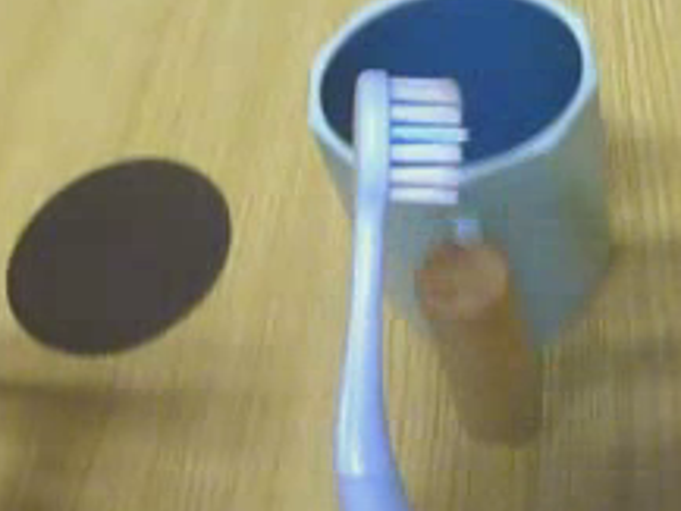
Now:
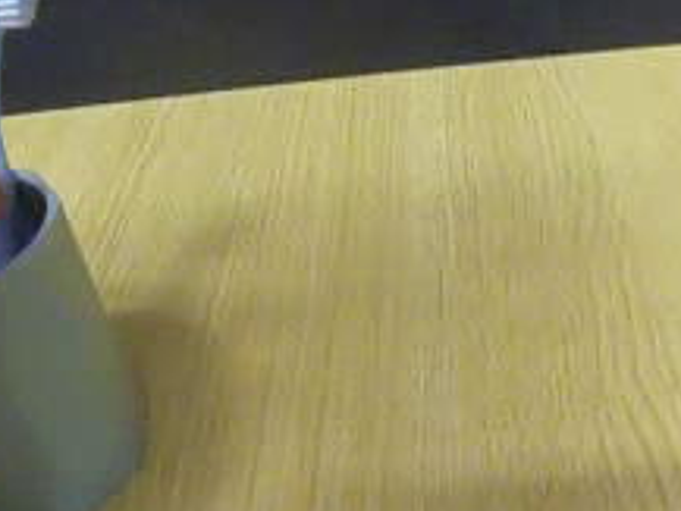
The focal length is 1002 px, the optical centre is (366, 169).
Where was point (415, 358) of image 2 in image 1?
out of view
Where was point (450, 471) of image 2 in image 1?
out of view
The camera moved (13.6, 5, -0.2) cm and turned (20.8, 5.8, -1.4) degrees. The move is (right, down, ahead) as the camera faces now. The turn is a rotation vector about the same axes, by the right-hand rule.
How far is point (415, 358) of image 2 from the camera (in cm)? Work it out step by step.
Same point in image 1: out of view, so can't triangulate
Depth by eye ~ 33.8 cm
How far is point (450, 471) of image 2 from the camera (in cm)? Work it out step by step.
Same point in image 1: out of view, so can't triangulate
Depth by eye ~ 28.8 cm
